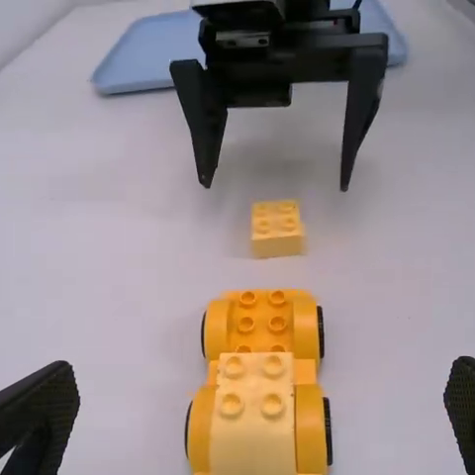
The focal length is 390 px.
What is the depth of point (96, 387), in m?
0.206
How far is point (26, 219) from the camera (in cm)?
31.4
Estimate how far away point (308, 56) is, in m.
0.232
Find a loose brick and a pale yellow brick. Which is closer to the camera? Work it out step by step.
Loose brick: at (276, 230), depth ≈ 24.8 cm
Pale yellow brick: at (252, 416), depth ≈ 14.9 cm
Comparison: 14.9 < 24.8
Closer to the camera: pale yellow brick
